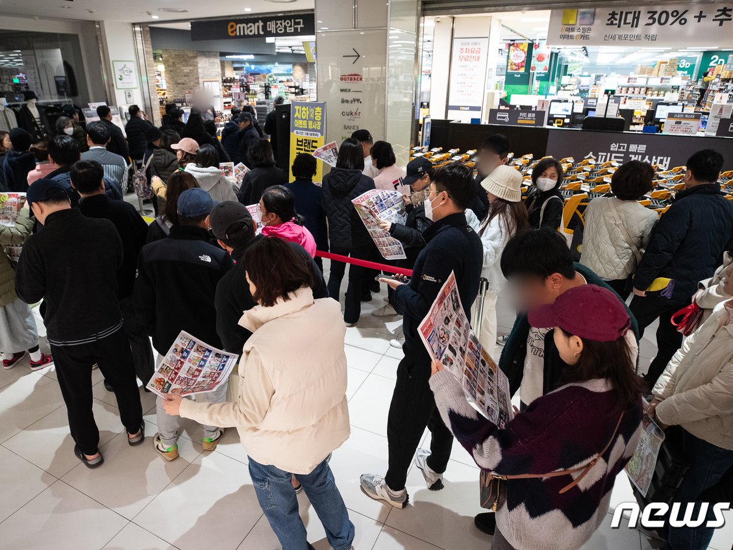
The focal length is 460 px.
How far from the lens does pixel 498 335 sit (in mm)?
4108

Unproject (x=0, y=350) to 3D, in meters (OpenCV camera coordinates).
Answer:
(-2.80, 0.57, 3.37)

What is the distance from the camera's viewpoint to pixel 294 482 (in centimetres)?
242

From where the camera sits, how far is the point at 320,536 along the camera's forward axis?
2271mm

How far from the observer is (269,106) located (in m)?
13.8

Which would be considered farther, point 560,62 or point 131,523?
point 560,62

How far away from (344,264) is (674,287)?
2620 mm

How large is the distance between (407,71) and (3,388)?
5.99 m

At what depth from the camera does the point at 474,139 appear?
8300 mm

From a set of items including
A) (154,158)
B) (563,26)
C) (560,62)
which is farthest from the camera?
(560,62)

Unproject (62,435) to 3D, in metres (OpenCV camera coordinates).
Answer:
(-1.96, 1.03, 2.86)

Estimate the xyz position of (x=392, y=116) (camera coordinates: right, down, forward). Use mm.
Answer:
(360, -2253, 6531)

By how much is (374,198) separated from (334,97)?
4.22 m

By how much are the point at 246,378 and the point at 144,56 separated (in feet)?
43.8

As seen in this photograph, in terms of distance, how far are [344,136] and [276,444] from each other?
5772mm

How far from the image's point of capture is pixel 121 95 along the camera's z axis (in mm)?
11671

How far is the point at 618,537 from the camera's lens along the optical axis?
231cm

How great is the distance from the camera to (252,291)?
156 cm

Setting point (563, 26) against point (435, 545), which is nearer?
point (435, 545)

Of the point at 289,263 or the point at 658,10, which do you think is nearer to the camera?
the point at 289,263

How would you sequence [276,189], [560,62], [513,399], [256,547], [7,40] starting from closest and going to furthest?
[256,547], [276,189], [513,399], [7,40], [560,62]

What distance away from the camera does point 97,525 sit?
2283 mm

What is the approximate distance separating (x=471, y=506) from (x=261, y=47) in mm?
16678
